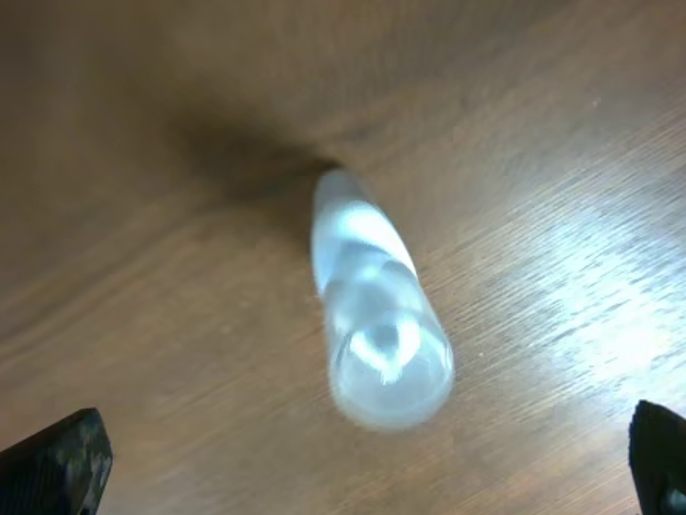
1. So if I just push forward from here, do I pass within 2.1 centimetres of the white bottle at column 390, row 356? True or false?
true
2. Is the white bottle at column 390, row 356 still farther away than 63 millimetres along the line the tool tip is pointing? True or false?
false
